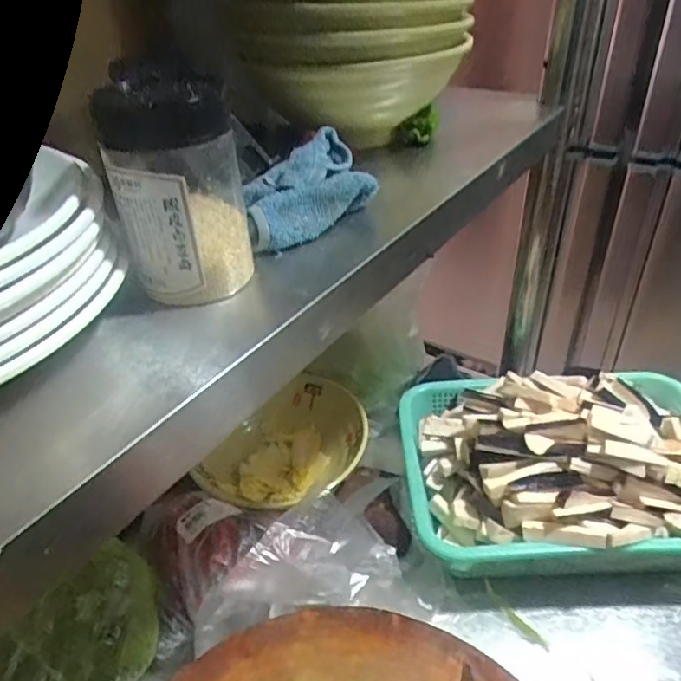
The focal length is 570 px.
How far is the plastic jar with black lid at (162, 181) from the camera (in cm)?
31.0
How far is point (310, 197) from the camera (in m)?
0.36
